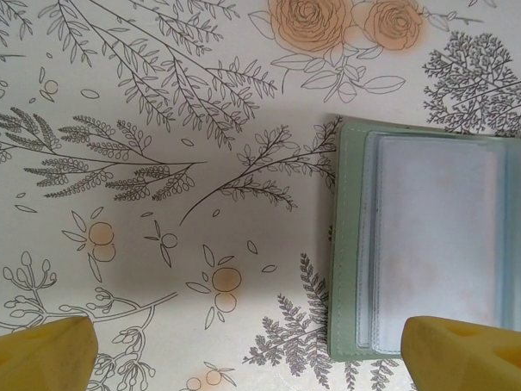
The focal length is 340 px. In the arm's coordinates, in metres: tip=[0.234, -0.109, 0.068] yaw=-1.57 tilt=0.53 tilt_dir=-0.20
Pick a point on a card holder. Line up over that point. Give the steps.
Card holder: at (431, 230)
Where the gripper would land: (246, 292)
Offset right in the image ≈ 0.082 m
Offset up in the image ≈ 0.026 m
Image right, in the arm's axes = (cos(yaw), sin(yaw)) = (cos(-1.57), sin(-1.57)) = (0.001, -1.000)
Image up, in the arm's axes = (-sin(yaw), cos(yaw)) = (1.000, 0.001)
Move = offset right × image right + offset up × image up = 0.082 × (0.001, -1.000) + 0.026 × (1.000, 0.001) = (0.026, -0.082) m
New position = tip + move = (0.234, -0.109) + (0.026, -0.082) = (0.260, -0.191) m
Distance to move = √(0.026² + (-0.082)²) = 0.086 m
Already lined up (within 0.02 m)? 0.086 ≥ 0.02, so no
